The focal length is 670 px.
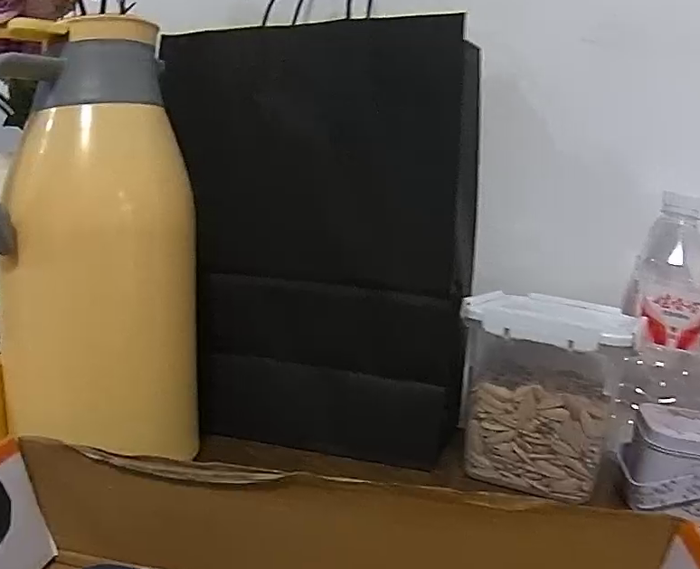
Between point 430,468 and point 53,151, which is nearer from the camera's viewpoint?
point 53,151

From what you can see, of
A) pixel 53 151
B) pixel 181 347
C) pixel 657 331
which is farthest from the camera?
pixel 657 331

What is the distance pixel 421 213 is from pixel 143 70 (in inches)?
8.22

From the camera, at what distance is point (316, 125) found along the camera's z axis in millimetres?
483

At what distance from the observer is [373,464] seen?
1.562 feet

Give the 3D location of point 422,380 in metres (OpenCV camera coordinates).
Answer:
(0.051, 0.067, 0.470)

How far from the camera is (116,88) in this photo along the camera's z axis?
403 millimetres

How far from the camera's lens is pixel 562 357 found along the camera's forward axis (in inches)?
16.40

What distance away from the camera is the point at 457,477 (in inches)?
18.08

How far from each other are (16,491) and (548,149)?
0.461 meters

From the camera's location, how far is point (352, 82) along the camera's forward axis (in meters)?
0.469

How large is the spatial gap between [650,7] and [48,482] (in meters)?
0.560

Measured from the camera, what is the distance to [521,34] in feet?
1.745

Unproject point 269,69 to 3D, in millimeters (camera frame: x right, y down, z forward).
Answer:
(-58, -167, 494)

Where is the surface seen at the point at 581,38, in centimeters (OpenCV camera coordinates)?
(18.9, -21.6, 51.8)

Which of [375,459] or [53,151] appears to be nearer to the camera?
[53,151]

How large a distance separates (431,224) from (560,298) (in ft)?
0.520

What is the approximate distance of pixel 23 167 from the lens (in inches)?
15.17

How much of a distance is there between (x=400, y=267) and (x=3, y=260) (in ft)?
0.866

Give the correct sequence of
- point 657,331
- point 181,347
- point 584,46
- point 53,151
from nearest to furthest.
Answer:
point 53,151, point 181,347, point 657,331, point 584,46

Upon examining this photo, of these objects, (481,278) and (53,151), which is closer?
(53,151)

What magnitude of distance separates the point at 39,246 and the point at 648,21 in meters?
0.491

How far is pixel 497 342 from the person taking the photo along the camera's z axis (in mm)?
434
